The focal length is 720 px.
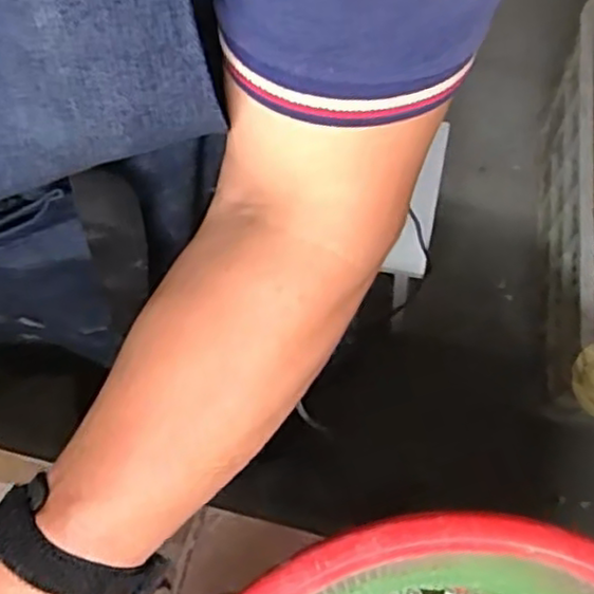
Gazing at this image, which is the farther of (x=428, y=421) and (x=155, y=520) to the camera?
(x=428, y=421)

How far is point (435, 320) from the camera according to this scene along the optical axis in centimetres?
139.6

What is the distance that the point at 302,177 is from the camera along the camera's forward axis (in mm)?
268

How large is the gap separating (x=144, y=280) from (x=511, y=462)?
1017 millimetres

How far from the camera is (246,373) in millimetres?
290

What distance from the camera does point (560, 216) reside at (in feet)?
3.777

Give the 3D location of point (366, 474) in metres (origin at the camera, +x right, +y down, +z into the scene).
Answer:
(0.141, 0.352, 1.422)

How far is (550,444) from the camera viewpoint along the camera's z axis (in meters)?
1.271

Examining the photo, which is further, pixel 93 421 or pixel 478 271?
pixel 478 271

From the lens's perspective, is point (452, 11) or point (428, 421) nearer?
point (452, 11)

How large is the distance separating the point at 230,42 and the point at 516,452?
1.187m

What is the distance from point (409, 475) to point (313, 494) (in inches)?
8.12

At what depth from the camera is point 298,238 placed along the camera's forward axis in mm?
278

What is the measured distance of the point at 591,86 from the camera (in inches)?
41.74

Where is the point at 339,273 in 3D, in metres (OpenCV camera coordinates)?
(0.018, -0.009, 0.284)

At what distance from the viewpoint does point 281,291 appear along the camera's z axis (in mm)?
281

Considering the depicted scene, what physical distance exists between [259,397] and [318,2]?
15.0 cm

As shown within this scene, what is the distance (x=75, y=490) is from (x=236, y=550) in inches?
13.19

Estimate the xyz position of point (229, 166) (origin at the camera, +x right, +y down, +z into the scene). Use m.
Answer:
(-0.026, -0.053, 0.303)

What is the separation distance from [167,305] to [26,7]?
134 mm

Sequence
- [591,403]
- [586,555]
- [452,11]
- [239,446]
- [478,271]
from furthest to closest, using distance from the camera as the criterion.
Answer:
[478,271]
[591,403]
[586,555]
[239,446]
[452,11]

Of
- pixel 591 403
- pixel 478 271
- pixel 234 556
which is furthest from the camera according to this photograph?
pixel 478 271

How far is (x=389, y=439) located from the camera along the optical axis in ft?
4.622
